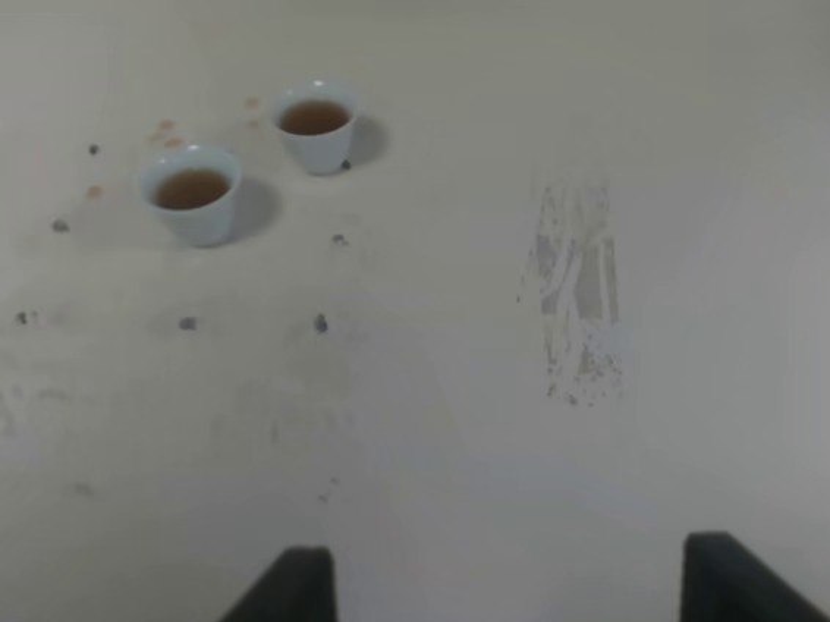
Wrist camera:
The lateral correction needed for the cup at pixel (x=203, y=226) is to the left.
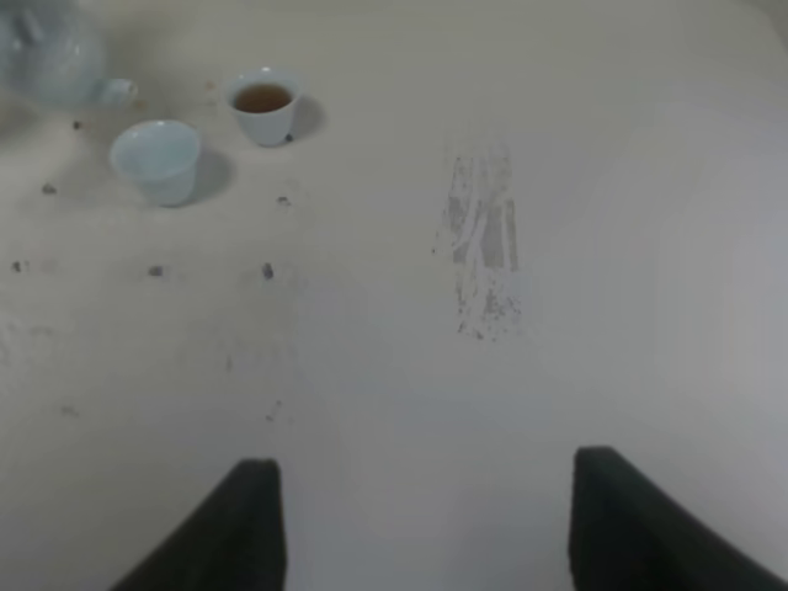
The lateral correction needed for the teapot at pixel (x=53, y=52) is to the left.
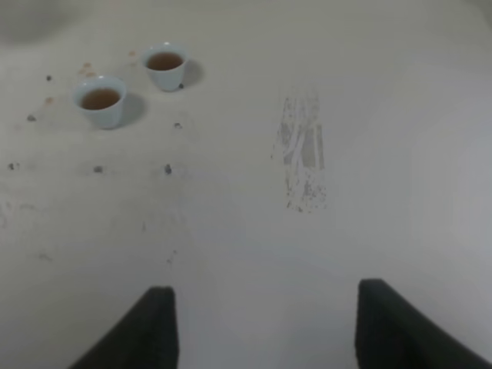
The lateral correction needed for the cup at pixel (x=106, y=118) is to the left.
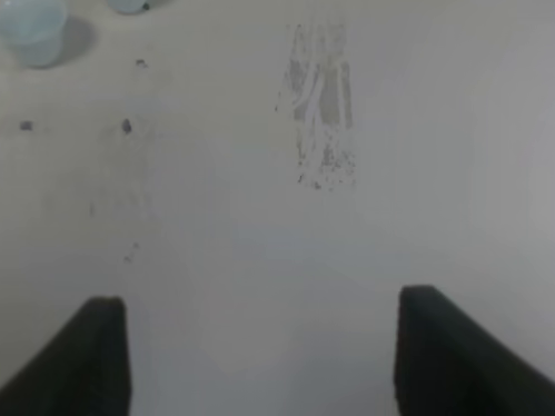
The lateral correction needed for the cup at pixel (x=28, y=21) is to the left.
